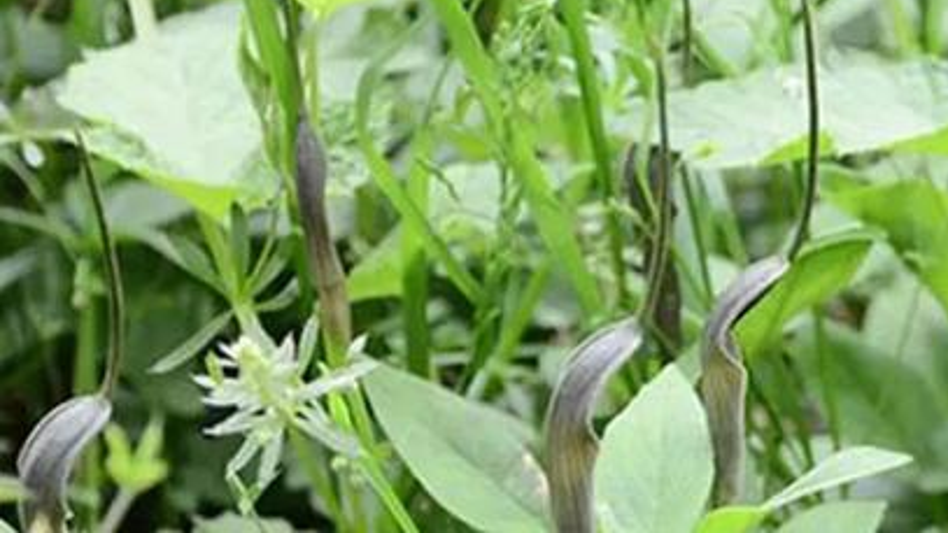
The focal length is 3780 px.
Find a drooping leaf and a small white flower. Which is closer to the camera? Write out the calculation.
Drooping leaf: at (895, 112), depth ≈ 90.3 cm
Small white flower: at (276, 401), depth ≈ 73.3 cm
Depths: 73.3 < 90.3
Closer: small white flower
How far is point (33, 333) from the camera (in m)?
1.081
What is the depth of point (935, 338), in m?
1.021
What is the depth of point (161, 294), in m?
1.087
